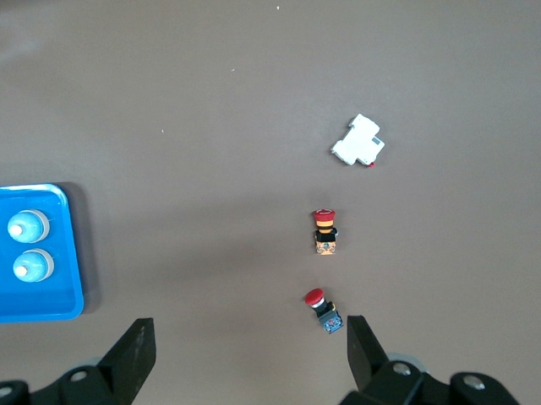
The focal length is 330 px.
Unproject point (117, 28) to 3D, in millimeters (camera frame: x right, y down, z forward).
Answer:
(-274, -310, 571)

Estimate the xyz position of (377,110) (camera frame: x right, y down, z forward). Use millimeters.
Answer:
(182, -163, 566)

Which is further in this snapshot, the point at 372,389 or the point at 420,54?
the point at 420,54

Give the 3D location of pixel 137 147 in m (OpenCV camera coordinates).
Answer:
(-0.248, -0.104, 0.599)

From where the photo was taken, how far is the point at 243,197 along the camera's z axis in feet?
1.972

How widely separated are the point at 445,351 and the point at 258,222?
43.7cm

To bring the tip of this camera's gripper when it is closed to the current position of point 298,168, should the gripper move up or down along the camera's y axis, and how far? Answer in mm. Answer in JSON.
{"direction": "up", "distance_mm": 124}

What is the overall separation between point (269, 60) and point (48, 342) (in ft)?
2.326

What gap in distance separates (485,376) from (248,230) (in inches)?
20.62

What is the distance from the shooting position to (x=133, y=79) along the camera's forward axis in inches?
22.93

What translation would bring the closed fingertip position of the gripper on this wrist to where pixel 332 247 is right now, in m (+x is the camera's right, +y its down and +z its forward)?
(0.117, 0.018, 0.414)

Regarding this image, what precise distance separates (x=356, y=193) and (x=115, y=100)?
0.467m

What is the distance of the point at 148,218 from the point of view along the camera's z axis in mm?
617

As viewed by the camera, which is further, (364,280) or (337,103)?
(364,280)

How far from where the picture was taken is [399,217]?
1.936 feet

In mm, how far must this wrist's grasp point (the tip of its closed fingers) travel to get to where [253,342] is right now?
523

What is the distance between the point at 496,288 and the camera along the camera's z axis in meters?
0.598

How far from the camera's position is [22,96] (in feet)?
1.960

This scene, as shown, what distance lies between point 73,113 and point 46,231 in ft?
0.753

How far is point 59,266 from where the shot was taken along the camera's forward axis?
638mm

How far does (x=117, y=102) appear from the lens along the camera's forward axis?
590 mm

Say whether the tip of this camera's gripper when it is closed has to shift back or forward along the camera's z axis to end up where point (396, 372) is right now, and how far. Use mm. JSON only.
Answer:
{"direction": "back", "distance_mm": 62}

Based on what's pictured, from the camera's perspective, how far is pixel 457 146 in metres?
0.567

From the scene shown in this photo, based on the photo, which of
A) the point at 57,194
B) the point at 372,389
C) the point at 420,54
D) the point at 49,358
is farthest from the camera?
the point at 49,358

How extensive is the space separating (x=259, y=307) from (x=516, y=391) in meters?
0.517

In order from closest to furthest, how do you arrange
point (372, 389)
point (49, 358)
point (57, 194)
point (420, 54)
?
point (372, 389) < point (420, 54) < point (57, 194) < point (49, 358)
